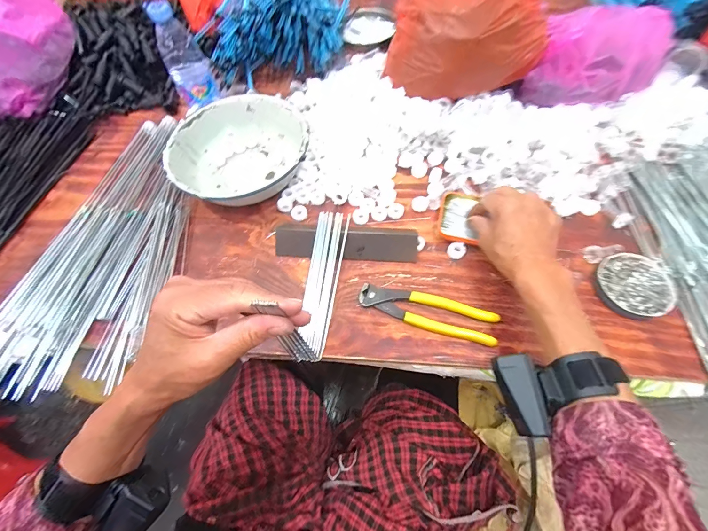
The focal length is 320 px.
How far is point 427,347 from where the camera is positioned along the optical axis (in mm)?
381

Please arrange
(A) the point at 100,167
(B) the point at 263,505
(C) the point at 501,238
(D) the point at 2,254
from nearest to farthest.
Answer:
(C) the point at 501,238 < (B) the point at 263,505 < (D) the point at 2,254 < (A) the point at 100,167

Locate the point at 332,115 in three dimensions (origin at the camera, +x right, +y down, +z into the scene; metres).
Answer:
(-0.037, -0.258, 0.549)

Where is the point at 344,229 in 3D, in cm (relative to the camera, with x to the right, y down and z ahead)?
(-1.3, -4.9, 43.0)

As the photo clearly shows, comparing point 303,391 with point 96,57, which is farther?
point 96,57

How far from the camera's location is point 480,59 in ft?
1.55

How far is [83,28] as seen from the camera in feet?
2.02

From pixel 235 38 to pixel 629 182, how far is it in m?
0.71

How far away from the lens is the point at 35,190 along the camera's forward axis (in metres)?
0.53

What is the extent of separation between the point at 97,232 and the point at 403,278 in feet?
1.44

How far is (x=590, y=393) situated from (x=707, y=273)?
0.976 ft

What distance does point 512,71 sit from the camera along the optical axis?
0.49 m

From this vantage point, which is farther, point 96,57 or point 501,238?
point 96,57

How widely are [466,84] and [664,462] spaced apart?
51.8cm

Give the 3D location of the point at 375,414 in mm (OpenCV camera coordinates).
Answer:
(36, 251, 536)

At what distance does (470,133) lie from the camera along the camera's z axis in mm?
502

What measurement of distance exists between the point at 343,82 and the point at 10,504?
65.9cm

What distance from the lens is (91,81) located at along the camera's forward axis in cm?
60.2

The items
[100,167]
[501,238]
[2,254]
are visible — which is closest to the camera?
[501,238]

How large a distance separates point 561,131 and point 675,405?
2.231 ft

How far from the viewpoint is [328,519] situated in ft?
1.39

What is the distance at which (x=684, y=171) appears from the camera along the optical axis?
464 millimetres

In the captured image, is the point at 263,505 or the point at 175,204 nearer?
the point at 263,505
